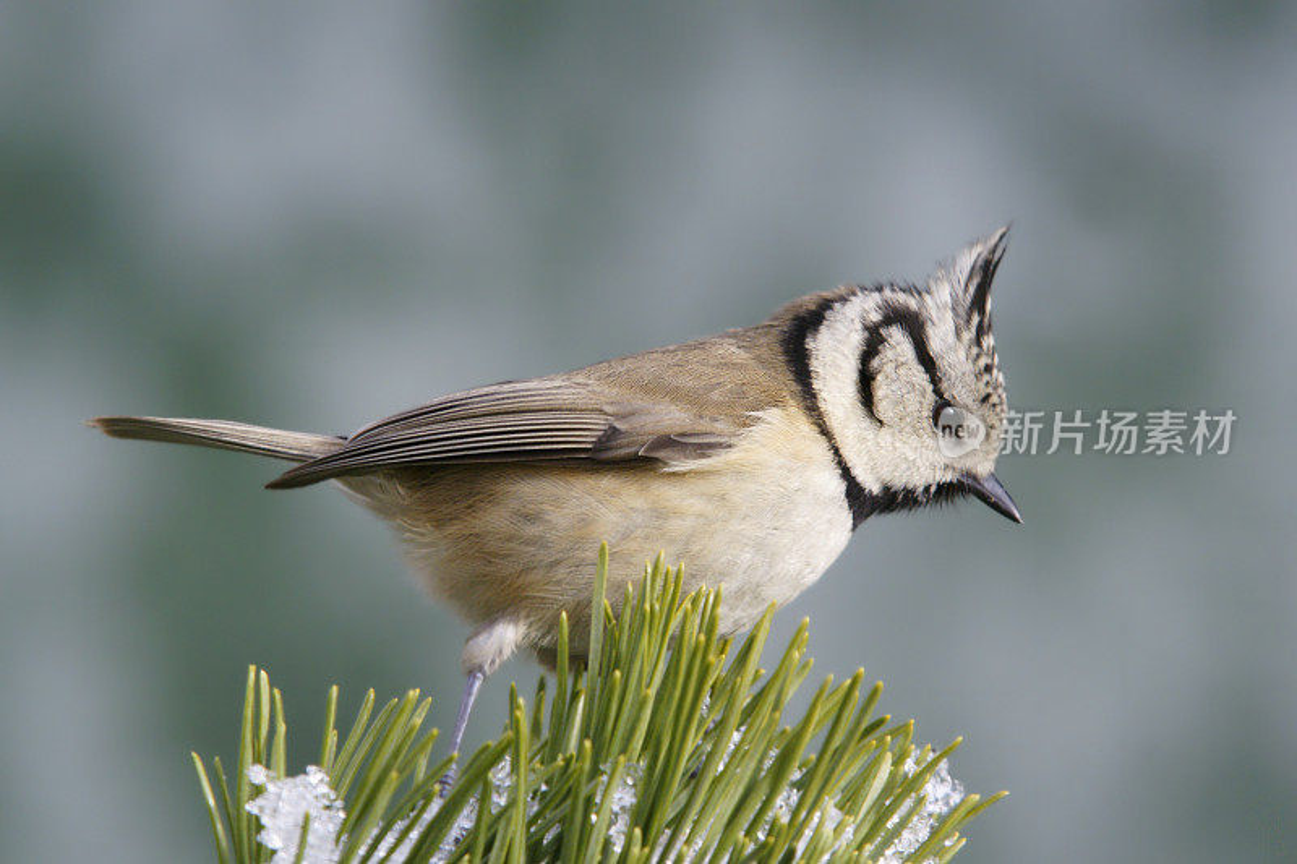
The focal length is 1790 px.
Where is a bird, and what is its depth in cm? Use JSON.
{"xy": [675, 461], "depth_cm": 21.1}
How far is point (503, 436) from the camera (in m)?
0.221
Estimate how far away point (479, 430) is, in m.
0.223
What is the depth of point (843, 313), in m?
0.235
